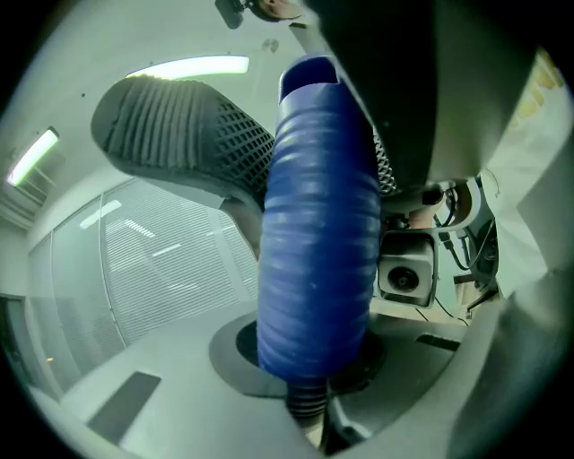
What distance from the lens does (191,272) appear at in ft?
3.306

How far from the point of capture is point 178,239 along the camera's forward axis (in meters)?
1.041

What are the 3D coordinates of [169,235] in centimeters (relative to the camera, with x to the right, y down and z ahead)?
(-111.3, 3.3, 102.2)

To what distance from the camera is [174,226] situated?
41.49 inches

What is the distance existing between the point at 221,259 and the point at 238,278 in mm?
225

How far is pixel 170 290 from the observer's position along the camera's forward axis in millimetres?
909

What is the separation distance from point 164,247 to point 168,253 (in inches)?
2.55

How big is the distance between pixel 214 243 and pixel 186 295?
1.752 feet

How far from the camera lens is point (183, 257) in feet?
3.338

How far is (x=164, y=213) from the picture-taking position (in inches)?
41.13

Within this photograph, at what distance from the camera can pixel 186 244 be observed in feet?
3.457

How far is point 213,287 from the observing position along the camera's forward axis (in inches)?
40.61

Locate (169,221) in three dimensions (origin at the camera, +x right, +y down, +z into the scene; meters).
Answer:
(-1.152, -0.095, 1.045)

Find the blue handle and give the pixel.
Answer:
(313,252)

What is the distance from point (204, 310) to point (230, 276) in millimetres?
391
